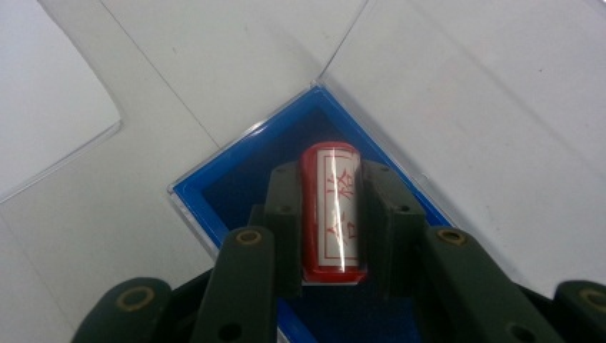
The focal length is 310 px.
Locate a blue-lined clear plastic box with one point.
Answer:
(236,177)

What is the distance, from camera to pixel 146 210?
14.0 centimetres

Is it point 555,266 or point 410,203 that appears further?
point 555,266

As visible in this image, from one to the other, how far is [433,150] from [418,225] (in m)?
0.103

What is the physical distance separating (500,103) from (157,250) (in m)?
0.196

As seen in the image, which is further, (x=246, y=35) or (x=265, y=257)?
(x=246, y=35)

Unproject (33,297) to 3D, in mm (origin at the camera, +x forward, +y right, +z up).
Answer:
(126, -109, -52)

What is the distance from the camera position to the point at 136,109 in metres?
0.153

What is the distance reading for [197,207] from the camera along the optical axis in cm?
12.7

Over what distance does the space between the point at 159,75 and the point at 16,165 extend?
75 mm

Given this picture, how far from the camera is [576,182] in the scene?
167 millimetres

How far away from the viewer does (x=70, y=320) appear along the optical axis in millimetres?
125

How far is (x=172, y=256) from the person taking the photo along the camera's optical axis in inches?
5.33

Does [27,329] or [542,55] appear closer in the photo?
[27,329]

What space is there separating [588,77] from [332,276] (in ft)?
0.708

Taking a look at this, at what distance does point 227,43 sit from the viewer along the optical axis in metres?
0.170

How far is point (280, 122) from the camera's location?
141mm

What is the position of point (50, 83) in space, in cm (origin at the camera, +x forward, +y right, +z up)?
(15.1, -12.3, 4.3)

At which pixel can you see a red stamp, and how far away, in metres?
(329, 210), 0.086 metres
